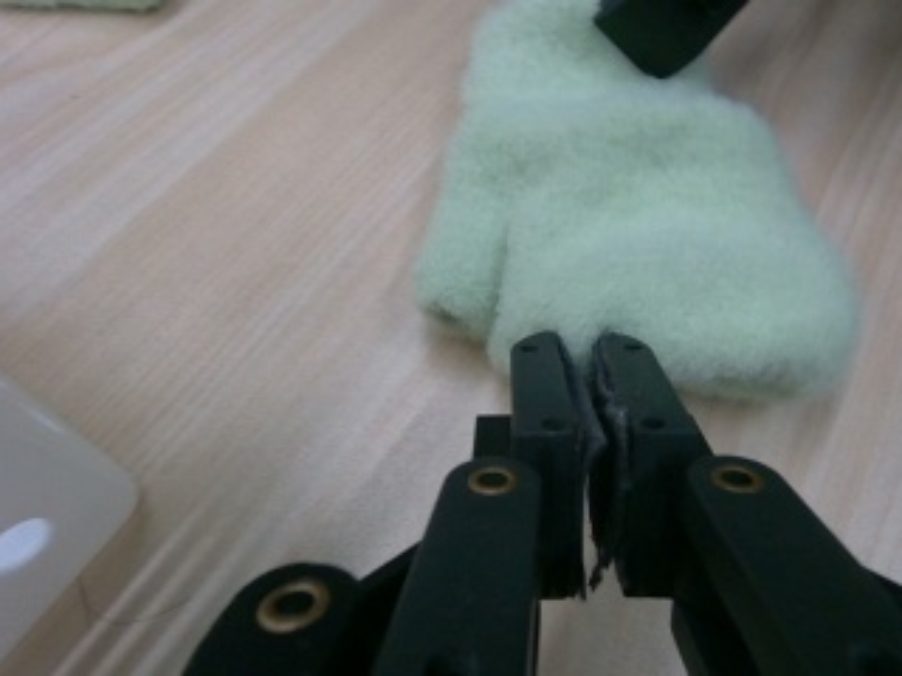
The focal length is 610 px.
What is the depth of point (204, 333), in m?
0.131
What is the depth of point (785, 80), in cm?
16.8
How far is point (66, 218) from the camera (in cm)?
14.5
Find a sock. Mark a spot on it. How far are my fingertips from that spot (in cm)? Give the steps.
Where the fingertips would meet: at (579, 378), depth ~ 11.4 cm
Sock: at (624, 221), depth ~ 12.6 cm
Ahead = object depth - fingertip depth = 12.6 - 11.4 = 1.2 cm
Right of the fingertips ~ 1.0 cm
Down from the fingertips ~ -3.2 cm
Total distance = sqrt(ahead**2 + right**2 + down**2) = sqrt(1.2**2 + 1.0**2 + (-3.2)**2) = 3.6 cm
